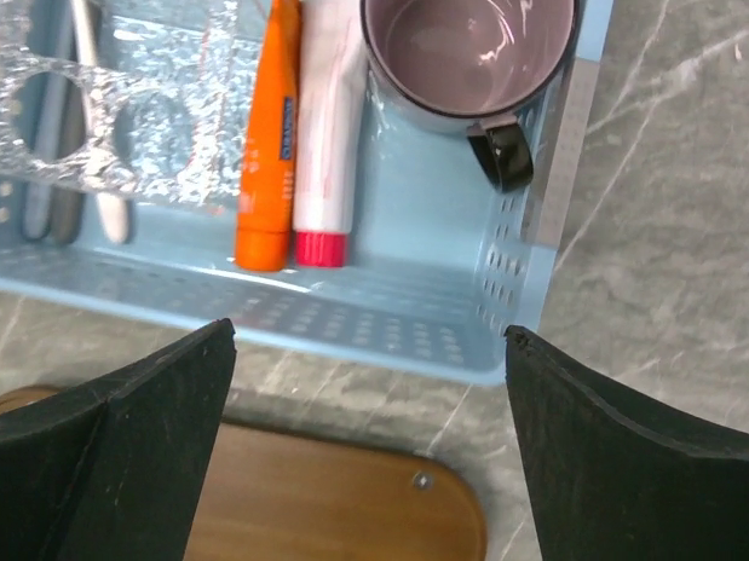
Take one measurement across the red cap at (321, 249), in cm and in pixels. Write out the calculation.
Real size ≈ 2.7 cm
Opposite edges: (297, 249), (346, 249)
Size in the image = 346 - 297 = 49 px
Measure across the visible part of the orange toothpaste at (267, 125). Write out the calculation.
Real size ≈ 2.3 cm
Opposite edges: (248, 124), (294, 128)
Size in the image = √((294 - 248)² + (128 - 124)²) = 46 px
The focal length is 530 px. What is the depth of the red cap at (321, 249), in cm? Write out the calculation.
Depth = focal length × real size / size in the image = 530 × 2.7 / 49 = 29.2 cm
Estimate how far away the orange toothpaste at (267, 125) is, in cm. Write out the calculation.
Depth = focal length × real size / size in the image = 530 × 2.3 / 46 = 26.5 cm
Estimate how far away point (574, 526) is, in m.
0.09
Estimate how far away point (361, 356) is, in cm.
23.2
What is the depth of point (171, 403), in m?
0.11
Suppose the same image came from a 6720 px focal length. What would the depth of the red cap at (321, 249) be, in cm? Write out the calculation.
Depth = focal length × real size / size in the image = 6720 × 2.7 / 49 = 370.3 cm
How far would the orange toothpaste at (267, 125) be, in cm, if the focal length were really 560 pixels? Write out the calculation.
Depth = focal length × real size / size in the image = 560 × 2.3 / 46 = 28.0 cm
